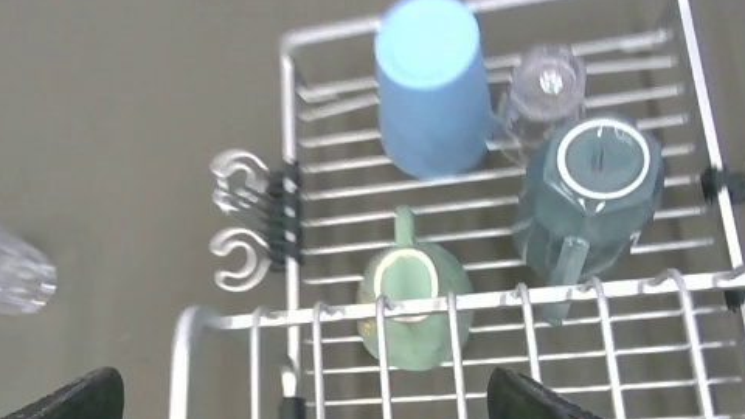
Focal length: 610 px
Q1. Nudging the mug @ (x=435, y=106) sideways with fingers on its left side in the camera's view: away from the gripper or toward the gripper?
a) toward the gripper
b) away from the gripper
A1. b

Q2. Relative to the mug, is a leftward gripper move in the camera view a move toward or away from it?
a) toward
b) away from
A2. b

